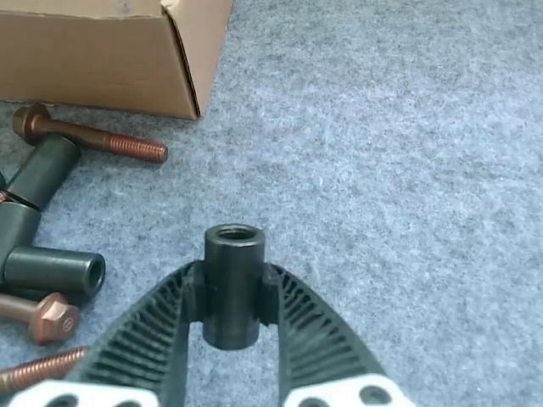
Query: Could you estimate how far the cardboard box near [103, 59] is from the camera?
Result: 0.159m
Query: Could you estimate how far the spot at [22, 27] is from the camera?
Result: 0.149m
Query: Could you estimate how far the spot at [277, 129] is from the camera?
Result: 0.189m
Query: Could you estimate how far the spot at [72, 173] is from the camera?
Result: 0.181m
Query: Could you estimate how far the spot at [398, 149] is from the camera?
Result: 0.183m
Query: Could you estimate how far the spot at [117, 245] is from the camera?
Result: 0.166m
